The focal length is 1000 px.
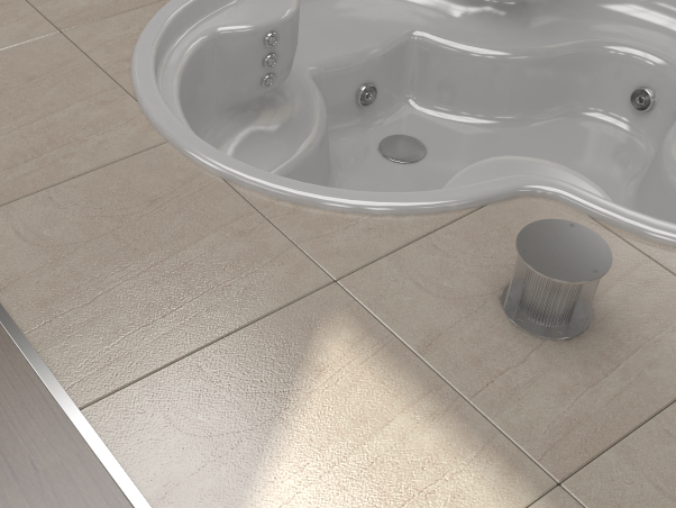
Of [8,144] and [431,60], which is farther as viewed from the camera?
[431,60]

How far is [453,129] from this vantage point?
3.19m

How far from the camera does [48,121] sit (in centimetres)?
198

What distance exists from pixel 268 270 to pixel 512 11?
1805mm

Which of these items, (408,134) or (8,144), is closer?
(8,144)

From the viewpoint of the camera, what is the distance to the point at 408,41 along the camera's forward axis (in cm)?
315

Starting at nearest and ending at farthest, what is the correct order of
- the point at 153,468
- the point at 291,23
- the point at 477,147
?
the point at 153,468
the point at 291,23
the point at 477,147

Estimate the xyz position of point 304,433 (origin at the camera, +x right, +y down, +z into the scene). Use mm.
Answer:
(-49, 262, 1456)

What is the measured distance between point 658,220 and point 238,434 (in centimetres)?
89

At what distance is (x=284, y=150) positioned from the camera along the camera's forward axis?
2.63 m

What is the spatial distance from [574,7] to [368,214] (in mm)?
1728

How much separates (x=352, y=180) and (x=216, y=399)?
155cm

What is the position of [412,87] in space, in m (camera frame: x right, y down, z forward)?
(0.24, -0.54, 3.25)

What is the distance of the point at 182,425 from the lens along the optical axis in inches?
57.0

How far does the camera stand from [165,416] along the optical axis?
4.78ft

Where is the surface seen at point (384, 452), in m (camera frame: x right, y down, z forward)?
(0.07, 0.29, 1.44)

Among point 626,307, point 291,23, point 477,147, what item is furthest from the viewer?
point 477,147

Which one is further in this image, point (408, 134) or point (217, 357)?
point (408, 134)

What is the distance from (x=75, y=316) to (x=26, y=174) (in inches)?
15.6

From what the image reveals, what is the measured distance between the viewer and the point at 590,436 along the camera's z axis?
1.50 metres

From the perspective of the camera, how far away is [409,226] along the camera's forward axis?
5.98 ft

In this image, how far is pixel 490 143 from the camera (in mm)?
3147

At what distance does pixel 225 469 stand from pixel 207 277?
39 centimetres
